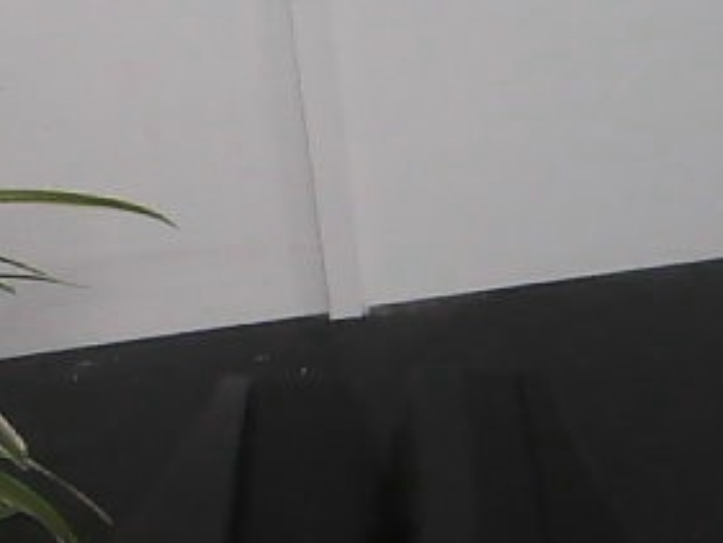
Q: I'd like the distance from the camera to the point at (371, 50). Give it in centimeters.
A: Approx. 87.9 cm.
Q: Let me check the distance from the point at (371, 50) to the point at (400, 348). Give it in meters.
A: Approx. 0.210 m.
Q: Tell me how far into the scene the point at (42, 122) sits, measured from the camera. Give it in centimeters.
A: Approx. 87.5 cm.
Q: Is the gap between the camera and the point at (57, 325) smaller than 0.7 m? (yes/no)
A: No.
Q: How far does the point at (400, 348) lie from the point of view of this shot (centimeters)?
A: Approx. 89.1 cm.
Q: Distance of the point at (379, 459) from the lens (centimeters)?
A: Approx. 10.5 cm.
